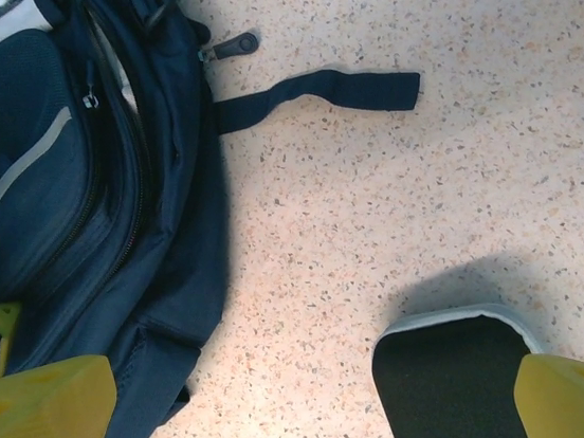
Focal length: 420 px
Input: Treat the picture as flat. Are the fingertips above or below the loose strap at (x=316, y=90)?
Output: below
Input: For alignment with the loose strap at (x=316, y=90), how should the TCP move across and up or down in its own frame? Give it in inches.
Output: 0.1 in to the right / 1.2 in up
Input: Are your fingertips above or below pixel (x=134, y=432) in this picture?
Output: above
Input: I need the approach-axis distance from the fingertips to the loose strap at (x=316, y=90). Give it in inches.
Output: 7.9 in
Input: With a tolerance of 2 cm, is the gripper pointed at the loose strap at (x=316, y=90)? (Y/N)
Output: N
